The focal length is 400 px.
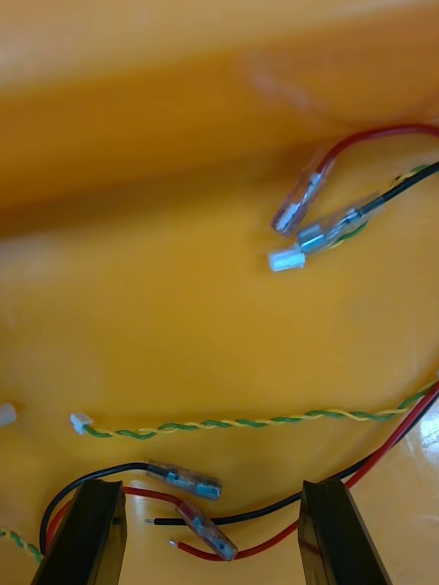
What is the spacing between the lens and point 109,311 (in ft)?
0.344

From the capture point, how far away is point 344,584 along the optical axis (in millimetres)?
71

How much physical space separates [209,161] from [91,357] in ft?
0.199

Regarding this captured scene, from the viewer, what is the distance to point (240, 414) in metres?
0.114

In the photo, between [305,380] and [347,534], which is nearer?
[347,534]

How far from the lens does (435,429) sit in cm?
11.7

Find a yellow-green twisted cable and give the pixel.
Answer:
[252, 422]

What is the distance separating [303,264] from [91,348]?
0.200 feet

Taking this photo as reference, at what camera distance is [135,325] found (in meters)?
0.106

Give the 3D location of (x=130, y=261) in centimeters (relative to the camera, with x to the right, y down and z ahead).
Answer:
(-2.3, -0.8, 10.2)

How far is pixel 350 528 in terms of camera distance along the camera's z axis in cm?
8.4

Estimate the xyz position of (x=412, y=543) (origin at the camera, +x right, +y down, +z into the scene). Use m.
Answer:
(0.063, 0.082, 0.127)

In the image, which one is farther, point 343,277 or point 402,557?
point 402,557

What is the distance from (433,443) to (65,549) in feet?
0.341

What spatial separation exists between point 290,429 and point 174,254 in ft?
0.200

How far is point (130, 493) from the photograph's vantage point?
11.8 cm

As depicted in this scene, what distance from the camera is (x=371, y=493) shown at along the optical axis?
121 mm
